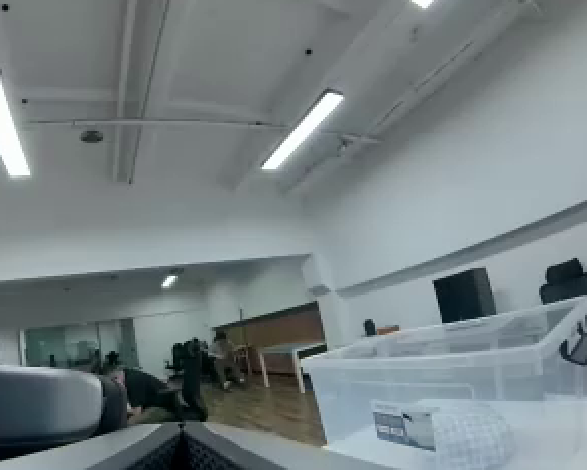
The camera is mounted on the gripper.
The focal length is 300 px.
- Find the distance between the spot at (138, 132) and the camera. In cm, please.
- 290.0 centimeters or so.
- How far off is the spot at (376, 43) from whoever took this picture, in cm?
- Around 281.5 centimeters.
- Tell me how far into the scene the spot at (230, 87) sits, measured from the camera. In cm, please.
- I'd estimate 300.8 centimeters.
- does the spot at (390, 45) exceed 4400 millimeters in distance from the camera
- Nope.
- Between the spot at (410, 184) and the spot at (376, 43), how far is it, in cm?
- About 162.2 centimeters apart.
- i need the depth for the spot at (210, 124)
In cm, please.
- About 269.8 centimeters from the camera.
